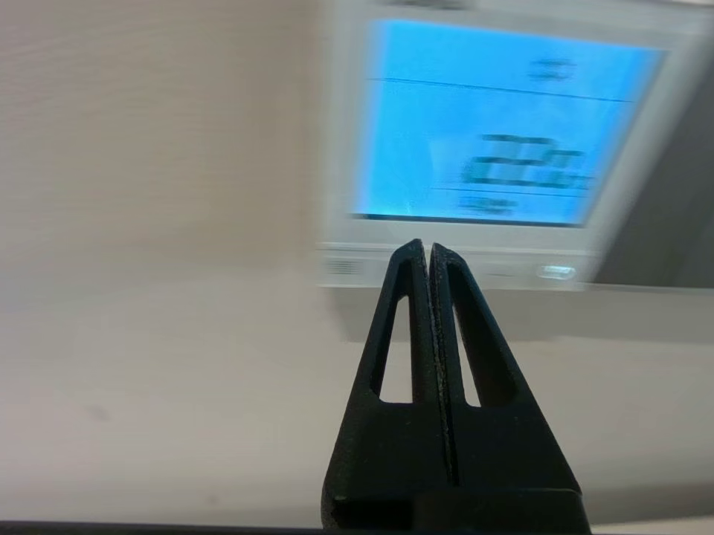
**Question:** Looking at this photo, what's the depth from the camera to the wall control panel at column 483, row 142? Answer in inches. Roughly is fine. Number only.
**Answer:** 5

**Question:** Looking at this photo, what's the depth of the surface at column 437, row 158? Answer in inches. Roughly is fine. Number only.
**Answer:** 5

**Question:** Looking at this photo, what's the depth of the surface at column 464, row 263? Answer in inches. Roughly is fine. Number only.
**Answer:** 5

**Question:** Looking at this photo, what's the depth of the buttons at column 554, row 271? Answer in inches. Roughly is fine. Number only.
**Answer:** 6

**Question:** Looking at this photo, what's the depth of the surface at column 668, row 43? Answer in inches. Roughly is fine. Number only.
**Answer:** 4

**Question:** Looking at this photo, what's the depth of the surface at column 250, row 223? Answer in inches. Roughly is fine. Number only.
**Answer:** 6

